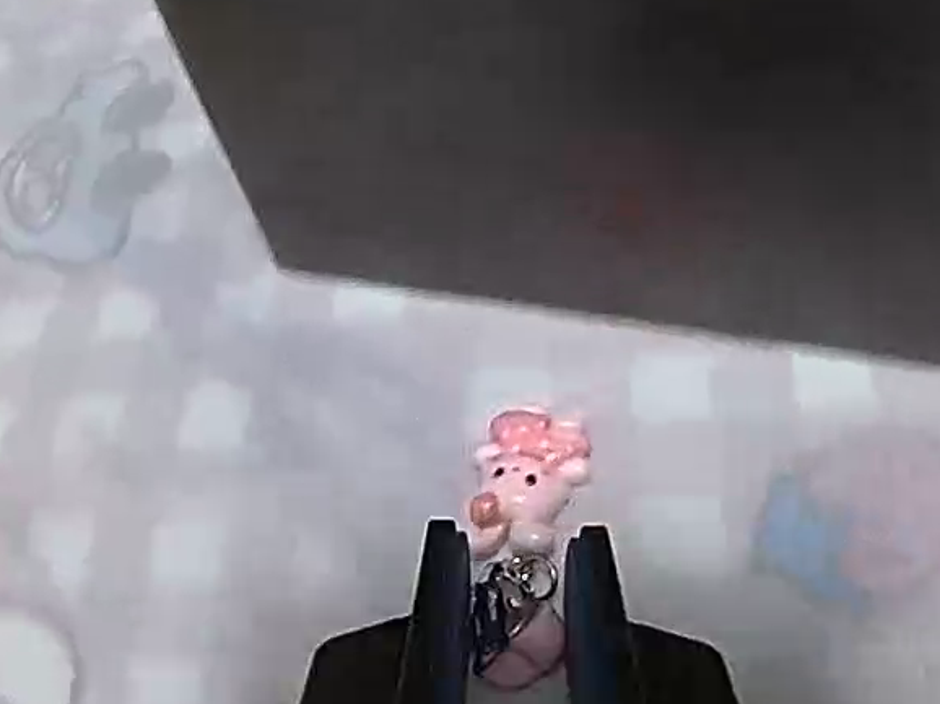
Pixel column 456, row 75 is 0.047 meters above the work surface.
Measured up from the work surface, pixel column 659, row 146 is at 0.038 meters.
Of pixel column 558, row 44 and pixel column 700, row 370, pixel column 558, row 44 is higher.
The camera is 0.124 meters above the work surface.
